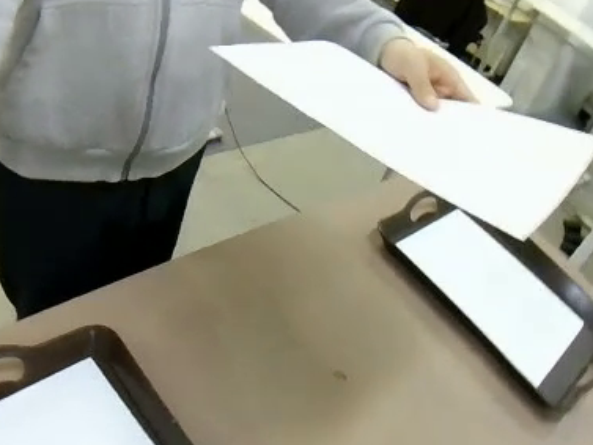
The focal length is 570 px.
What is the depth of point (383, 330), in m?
0.738
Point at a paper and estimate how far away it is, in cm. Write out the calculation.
Pixel: (521, 316)
Opposite edges: (430, 225), (561, 355)
Size in pixels = sqrt((561 - 430)**2 + (355 - 225)**2) = 185 px
Actual size ~ 29.7 cm
Distance from the camera = focal length * actual size / size in pixels = 570 * 29.7 / 185 = 91.5 cm
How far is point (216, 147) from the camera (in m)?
2.432
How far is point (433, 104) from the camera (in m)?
0.519
